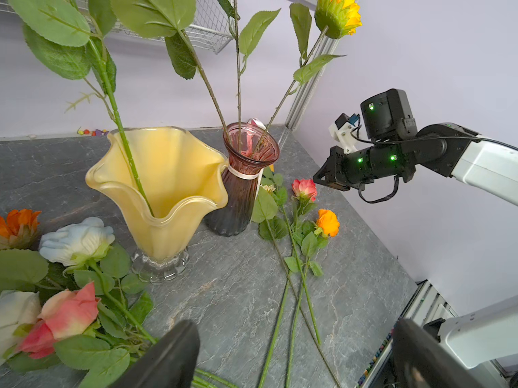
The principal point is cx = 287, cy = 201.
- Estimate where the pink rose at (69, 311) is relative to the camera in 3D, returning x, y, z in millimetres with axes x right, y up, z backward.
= (-272, -127, -281)
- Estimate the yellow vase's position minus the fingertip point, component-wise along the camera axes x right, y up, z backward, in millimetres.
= (-159, 97, -236)
